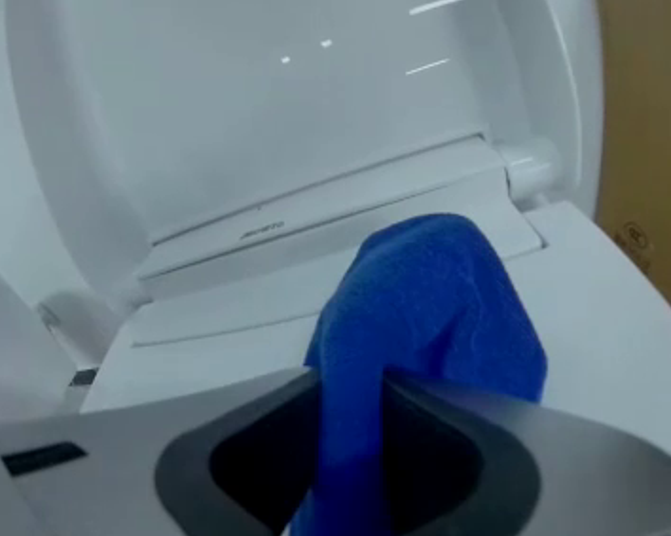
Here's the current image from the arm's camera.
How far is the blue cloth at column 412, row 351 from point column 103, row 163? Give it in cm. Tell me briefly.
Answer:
From the blue cloth at column 412, row 351 to point column 103, row 163 it is 29.3 cm.
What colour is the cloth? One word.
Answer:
Blue
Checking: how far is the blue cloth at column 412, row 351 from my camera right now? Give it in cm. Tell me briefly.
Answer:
The distance between the lens and the blue cloth at column 412, row 351 is 10.3 cm.
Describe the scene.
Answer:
A gripper holds a piece of blue fabric in front of a glossy white toilet with its lid raised. A plain brown surface with a small round mark is visible at the right edge.
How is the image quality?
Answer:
Dim and slightly blurry
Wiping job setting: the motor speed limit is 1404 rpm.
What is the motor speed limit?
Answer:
The motor speed limit is 1404 rpm.
